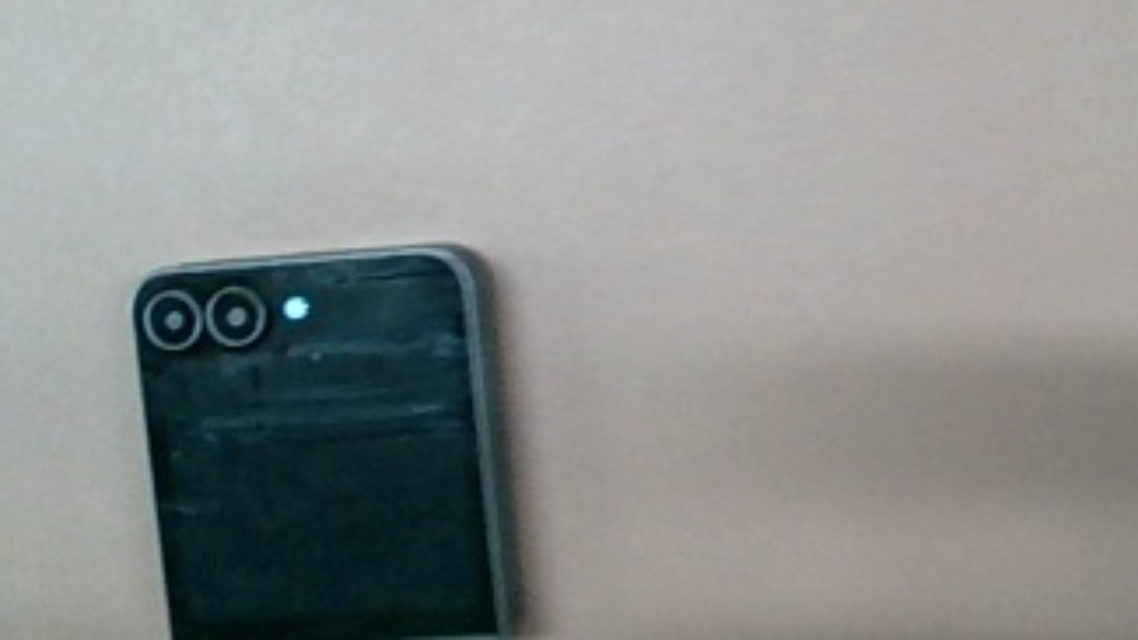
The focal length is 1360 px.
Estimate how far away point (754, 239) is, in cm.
28.3
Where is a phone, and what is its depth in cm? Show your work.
Position in the image: (327, 382)
Edge pixels: (153, 468), (502, 440)
Apparent size = √((502 - 153)² + (468 - 440)²) = 350 px
True size ≈ 7.5 cm
Depth = focal length × true size / apparent size = 1360 × 7.5 / 350 = 29.1 cm
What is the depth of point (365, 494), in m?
0.282
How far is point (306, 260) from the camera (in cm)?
28.1
